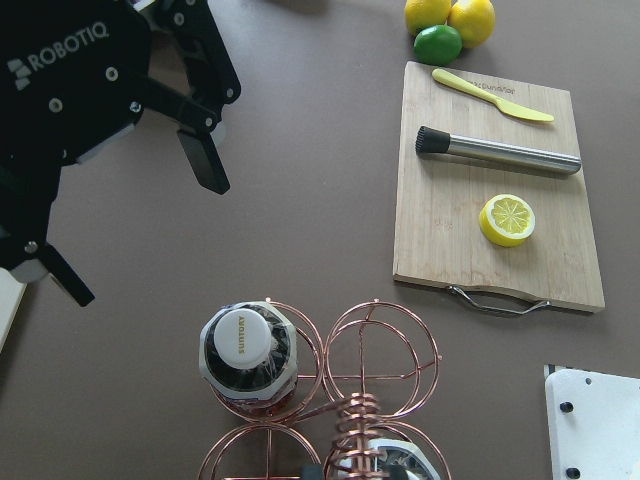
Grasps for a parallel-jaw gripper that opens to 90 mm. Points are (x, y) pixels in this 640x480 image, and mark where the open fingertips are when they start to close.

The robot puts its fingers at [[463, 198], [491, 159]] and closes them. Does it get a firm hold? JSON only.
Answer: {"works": false, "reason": "finger_hits_object"}

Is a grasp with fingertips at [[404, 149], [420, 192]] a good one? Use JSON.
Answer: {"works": false, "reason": "misses"}

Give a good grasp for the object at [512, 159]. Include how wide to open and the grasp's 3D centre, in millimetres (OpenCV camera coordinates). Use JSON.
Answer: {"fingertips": [[481, 176], [504, 140]], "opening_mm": 73, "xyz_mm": [218, -106, 586]}

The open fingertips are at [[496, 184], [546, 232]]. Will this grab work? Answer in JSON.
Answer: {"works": false, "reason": "slips"}

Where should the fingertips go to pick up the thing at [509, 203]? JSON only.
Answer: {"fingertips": [[476, 201], [531, 247]]}

